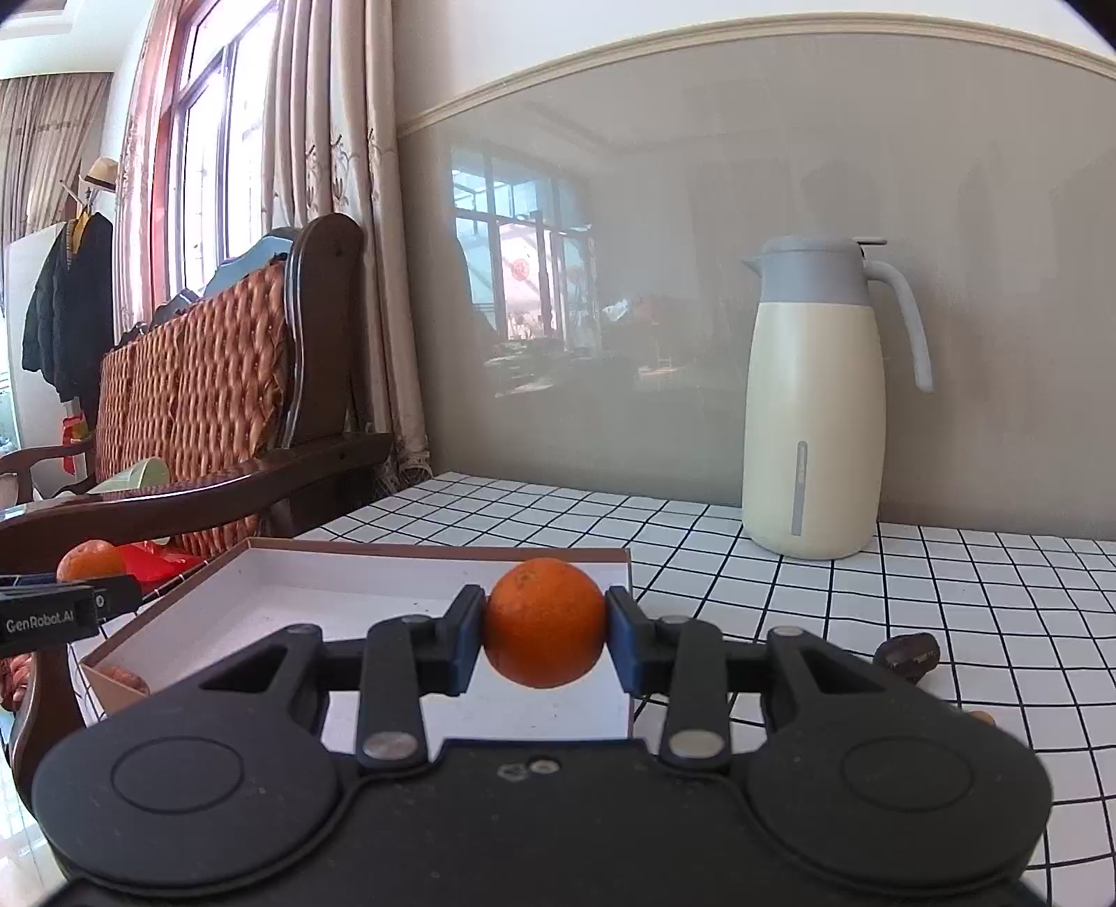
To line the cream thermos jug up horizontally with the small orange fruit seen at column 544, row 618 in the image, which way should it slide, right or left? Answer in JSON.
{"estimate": "left"}
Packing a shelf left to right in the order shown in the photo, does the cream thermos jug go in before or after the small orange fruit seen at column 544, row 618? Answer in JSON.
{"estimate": "after"}
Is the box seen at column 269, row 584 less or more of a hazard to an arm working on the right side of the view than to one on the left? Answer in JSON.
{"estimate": "less"}
